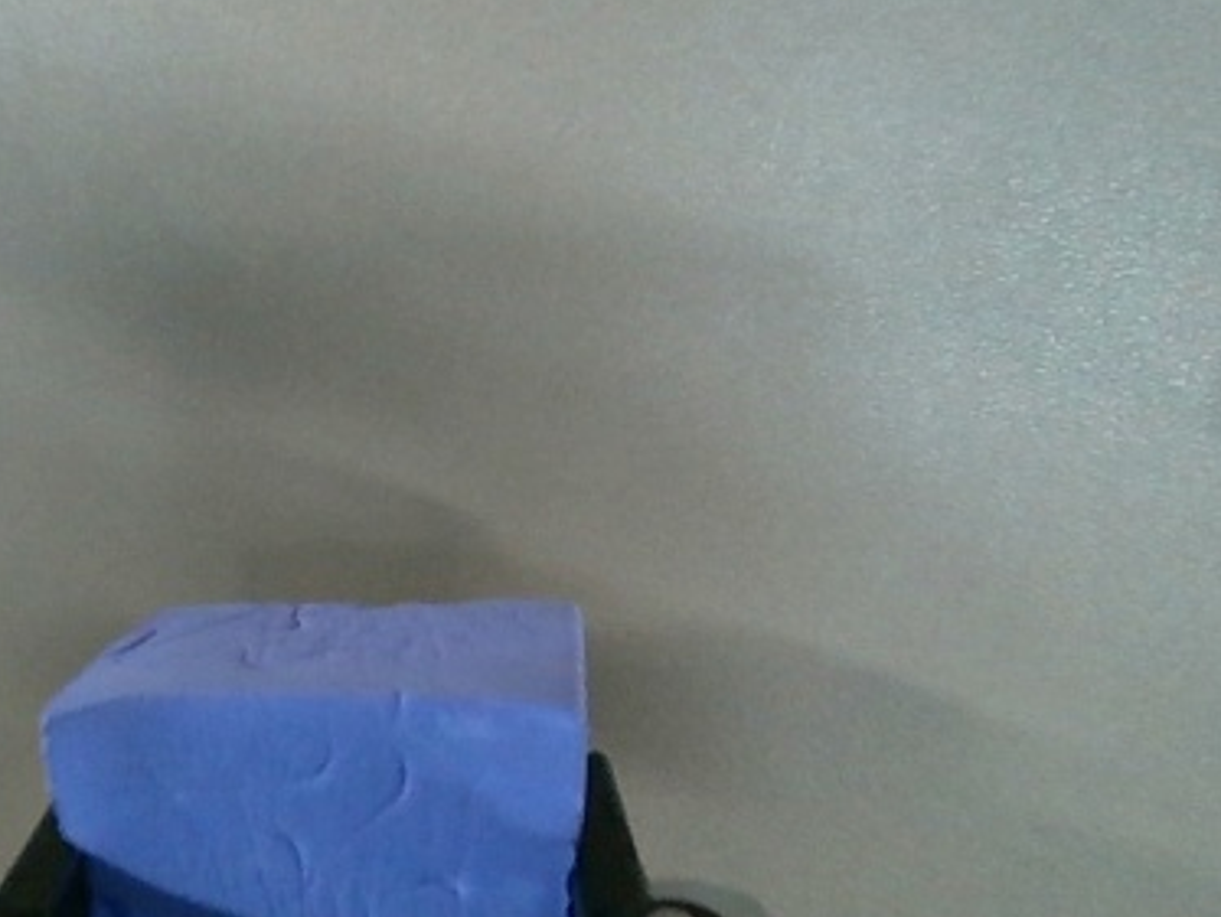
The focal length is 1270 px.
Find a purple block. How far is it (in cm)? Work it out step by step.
Pixel: (321, 801)
Opposite edges: (96, 864), (569, 864)
Apparent span = 569 − 96 = 473 px
Actual span ≈ 4.9 cm
Distance = focal length × actual span ÷ apparent span = 1270 × 4.9 ÷ 473 = 13.2 cm
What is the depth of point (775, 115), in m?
0.213
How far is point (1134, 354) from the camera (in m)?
0.204
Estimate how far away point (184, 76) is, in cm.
23.5
